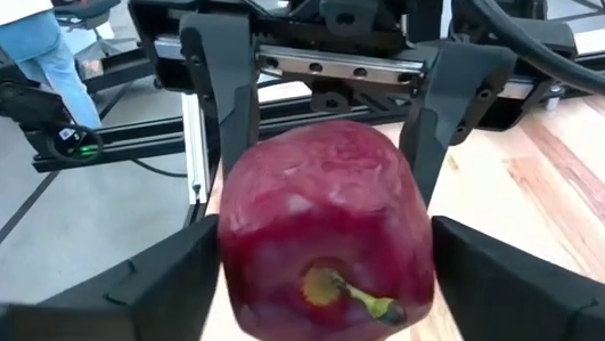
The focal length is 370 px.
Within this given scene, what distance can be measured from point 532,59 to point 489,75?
0.014m

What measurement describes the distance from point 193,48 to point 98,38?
407.7cm

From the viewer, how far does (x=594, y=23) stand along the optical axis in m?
2.487

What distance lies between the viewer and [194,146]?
43.4 centimetres

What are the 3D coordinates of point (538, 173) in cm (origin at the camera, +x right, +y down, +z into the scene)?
(23.2, 0.3, 36.9)

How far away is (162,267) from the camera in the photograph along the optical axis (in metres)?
0.071

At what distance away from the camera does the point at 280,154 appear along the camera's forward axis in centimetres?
9.8

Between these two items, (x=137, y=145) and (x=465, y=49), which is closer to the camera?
(x=465, y=49)

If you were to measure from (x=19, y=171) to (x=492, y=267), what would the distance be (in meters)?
2.691

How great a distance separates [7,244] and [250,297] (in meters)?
2.074

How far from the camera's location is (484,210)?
34.5 cm

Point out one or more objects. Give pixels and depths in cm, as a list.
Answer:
- fruit (324,251): 8.5 cm

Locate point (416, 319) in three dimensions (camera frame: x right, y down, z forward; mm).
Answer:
(27, 35, 88)

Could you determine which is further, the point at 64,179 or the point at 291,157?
the point at 64,179

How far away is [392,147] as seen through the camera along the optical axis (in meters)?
0.103

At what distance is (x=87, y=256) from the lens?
4.915ft

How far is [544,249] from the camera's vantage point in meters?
0.304

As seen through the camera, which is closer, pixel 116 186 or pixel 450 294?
pixel 450 294
